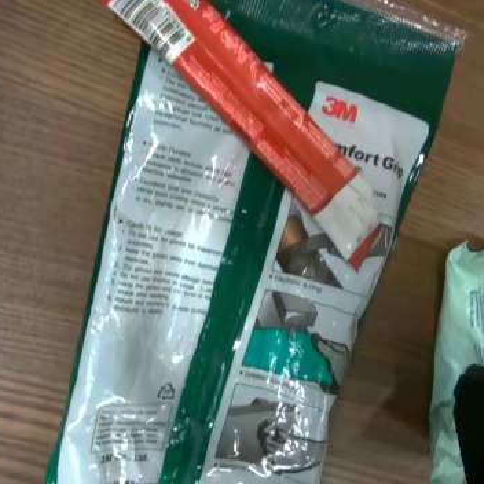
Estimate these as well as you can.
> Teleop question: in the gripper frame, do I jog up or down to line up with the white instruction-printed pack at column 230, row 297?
Down.
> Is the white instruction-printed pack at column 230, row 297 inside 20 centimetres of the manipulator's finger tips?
Yep.
